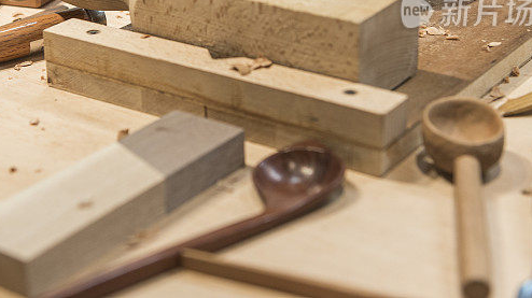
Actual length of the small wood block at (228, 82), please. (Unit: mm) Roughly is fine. 247 millimeters
